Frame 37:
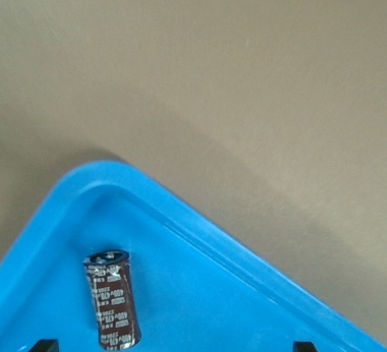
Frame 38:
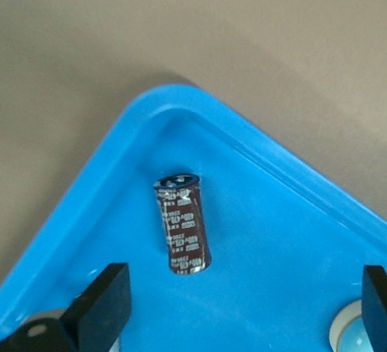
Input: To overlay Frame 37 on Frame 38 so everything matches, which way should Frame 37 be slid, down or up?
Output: Up.
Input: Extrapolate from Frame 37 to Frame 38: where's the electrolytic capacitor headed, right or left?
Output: Right.
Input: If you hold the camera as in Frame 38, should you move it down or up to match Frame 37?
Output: Up.
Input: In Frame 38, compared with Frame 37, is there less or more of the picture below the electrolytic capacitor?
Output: More.
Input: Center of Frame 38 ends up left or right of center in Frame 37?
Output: Left.
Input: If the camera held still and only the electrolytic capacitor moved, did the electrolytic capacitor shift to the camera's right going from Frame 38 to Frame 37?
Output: No.
